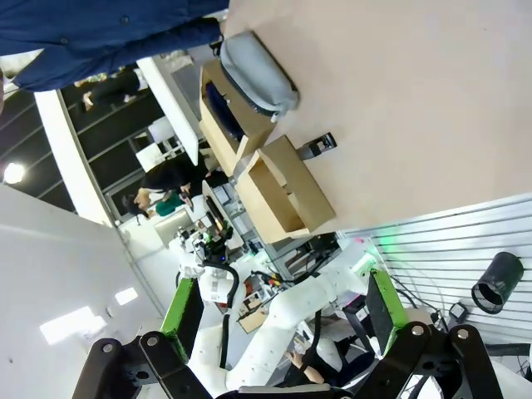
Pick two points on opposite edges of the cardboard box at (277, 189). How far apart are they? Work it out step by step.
Real size ≈ 24.1 cm
Edge pixels: (255, 152), (303, 234)
Size in the image = √((303 - 255)² + (234 - 152)²) = 95 px
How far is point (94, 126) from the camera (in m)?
5.601
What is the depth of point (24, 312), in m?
1.697
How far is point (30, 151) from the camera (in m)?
4.906
